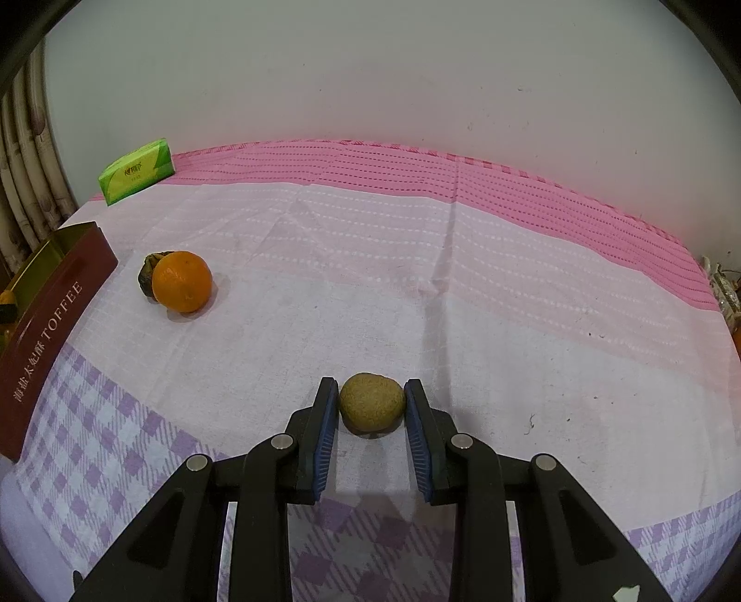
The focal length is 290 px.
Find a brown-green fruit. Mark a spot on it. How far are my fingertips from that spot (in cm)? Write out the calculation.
Where the fingertips would meet: pixel (371, 393), depth ≈ 12.9 cm
Brown-green fruit: pixel (371, 400), depth ≈ 10.6 cm
Forward = object depth - fingertip depth = 10.6 - 12.9 = -2.3 cm
Right of the fingertips ≈ 0.0 cm
Down from the fingertips ≈ -0.4 cm
Distance = √(forward² + right² + down²) = √((-2.3)² + 0.0² + (-0.4)²) = 2.3 cm
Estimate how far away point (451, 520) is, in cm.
8.9
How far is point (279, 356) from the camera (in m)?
0.139
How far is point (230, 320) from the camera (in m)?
0.153
